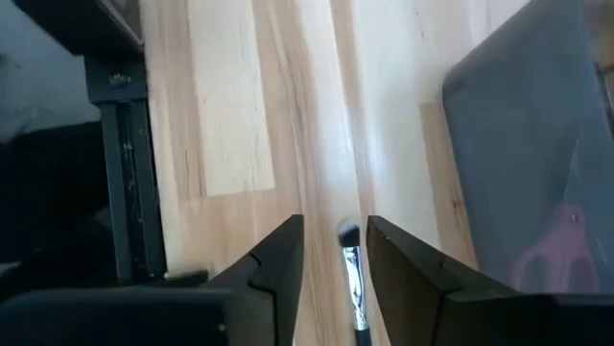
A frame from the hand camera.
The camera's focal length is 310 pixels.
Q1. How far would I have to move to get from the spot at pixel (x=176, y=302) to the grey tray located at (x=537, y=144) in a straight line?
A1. 13.9 centimetres.

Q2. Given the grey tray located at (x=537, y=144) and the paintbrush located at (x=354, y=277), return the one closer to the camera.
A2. The grey tray.

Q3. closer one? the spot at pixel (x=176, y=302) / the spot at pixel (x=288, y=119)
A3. The spot at pixel (x=176, y=302).

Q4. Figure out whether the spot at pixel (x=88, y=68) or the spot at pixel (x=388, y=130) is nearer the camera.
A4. The spot at pixel (x=88, y=68).

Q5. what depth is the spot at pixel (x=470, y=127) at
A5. 15.9 centimetres.

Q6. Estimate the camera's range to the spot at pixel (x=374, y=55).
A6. 17.2 centimetres.

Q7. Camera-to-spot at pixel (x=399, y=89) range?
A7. 17.3 centimetres.

